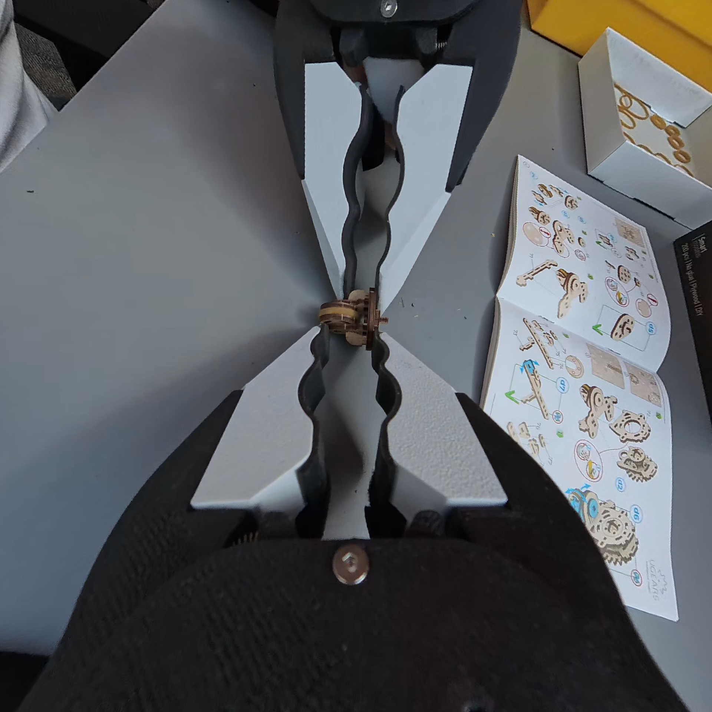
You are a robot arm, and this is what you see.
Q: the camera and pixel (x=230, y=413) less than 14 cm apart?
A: yes
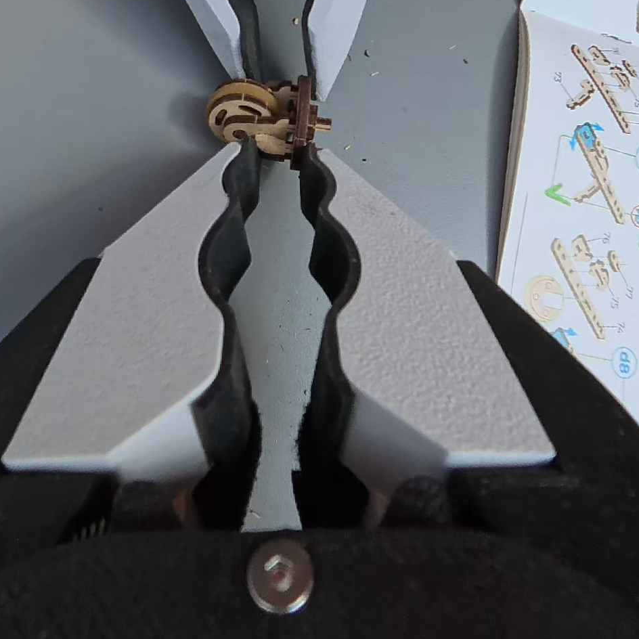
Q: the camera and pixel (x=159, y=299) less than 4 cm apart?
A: no
